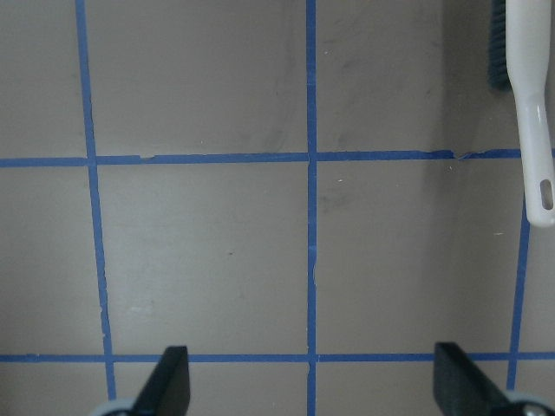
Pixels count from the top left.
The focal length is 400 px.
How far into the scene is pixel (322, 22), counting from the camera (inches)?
16.4 in.
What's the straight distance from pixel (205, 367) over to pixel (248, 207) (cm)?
20.4 cm.
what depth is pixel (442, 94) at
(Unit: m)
0.427 m.
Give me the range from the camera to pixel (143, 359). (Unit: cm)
48.7 cm.
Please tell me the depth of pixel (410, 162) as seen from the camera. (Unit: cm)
43.9 cm.
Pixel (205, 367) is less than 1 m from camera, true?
Yes.
